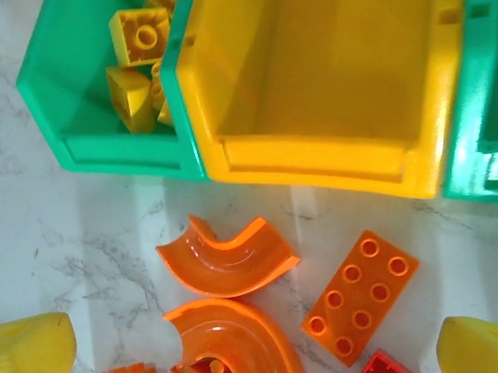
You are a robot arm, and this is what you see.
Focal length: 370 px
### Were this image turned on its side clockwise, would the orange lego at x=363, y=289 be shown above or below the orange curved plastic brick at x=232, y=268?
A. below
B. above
A.

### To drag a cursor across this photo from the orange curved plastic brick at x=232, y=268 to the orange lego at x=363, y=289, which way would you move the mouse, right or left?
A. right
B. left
A.

